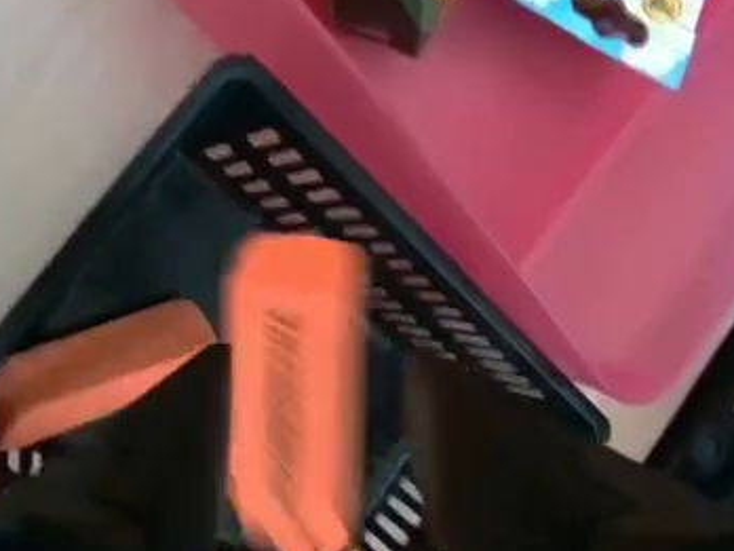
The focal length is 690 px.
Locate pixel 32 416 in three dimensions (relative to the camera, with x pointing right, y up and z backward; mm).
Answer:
(-79, -34, -151)

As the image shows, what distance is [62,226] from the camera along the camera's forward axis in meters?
0.171

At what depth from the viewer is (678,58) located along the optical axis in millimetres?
233

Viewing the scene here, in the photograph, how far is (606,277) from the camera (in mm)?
239

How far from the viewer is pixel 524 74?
24.3 cm

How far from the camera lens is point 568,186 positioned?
0.263 metres

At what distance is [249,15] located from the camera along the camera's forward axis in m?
0.141

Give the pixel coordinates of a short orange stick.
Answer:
[294, 400]

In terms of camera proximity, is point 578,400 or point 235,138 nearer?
point 235,138

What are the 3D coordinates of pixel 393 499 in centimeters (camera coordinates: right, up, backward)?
(0.7, -7.1, -22.2)

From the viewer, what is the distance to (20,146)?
161 millimetres

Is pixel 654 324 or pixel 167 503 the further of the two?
pixel 654 324

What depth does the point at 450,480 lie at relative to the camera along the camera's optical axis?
9.0cm

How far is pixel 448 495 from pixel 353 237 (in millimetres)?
92

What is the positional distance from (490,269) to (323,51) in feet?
0.215

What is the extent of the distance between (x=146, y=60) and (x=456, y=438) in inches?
5.37

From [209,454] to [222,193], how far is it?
0.393ft

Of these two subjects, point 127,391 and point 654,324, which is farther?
point 654,324
